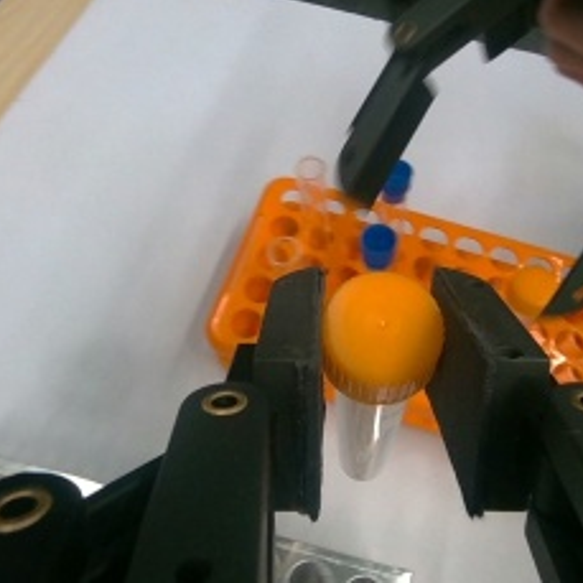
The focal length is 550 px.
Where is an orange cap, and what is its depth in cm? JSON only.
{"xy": [383, 334], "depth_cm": 8.9}
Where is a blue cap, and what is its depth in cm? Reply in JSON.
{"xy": [380, 238], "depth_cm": 24.2}
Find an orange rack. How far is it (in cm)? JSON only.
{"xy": [296, 238], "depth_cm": 33.5}
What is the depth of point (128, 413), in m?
0.325
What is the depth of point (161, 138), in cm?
42.7
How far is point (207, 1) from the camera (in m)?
0.508
